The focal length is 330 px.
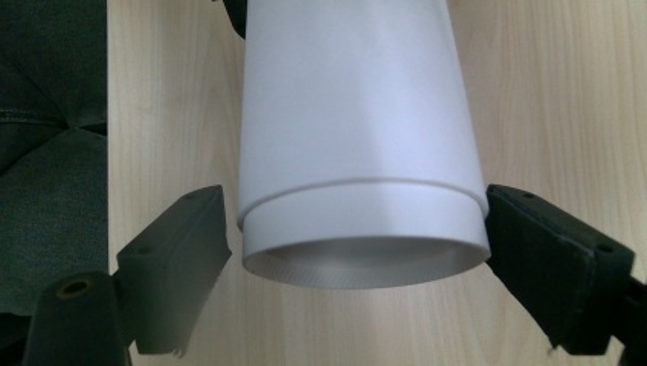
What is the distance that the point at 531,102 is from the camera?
226 millimetres

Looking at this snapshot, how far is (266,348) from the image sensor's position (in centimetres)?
21.3

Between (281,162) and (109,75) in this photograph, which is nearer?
(281,162)

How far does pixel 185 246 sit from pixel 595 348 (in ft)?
0.292

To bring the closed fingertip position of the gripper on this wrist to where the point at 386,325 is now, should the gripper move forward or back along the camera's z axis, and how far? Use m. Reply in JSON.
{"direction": "forward", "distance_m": 0.103}

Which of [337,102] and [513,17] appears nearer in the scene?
[337,102]

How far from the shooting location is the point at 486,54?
22.8 centimetres

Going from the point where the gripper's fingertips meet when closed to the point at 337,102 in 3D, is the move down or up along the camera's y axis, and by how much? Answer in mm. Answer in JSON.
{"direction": "up", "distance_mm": 23}

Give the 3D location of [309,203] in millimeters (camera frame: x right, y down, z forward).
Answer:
(-3, 4, 66)

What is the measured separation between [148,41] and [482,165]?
0.789 ft

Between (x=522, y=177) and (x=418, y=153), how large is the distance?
0.192 m

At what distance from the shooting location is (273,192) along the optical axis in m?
0.070

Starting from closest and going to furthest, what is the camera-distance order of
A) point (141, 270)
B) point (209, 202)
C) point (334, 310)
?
point (141, 270)
point (209, 202)
point (334, 310)

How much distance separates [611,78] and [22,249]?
467 mm

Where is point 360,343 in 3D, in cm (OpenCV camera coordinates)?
(2.5, 10.5, 21.5)

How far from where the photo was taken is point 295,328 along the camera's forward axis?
0.704 feet

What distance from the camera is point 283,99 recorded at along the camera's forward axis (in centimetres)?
7.5

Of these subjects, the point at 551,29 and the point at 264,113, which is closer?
the point at 264,113

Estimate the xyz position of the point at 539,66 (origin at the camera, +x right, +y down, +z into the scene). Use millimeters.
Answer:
(150, -81, 228)

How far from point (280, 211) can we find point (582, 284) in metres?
0.062

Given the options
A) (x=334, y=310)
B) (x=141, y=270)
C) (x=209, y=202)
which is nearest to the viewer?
(x=141, y=270)

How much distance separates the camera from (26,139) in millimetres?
305

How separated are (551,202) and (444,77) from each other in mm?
192

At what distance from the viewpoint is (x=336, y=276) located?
0.103 metres

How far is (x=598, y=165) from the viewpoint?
0.224m

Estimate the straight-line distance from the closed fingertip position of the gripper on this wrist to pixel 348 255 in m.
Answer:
0.018

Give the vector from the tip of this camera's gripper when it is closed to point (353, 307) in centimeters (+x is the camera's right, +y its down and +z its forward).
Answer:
(1.1, 7.5, 10.4)
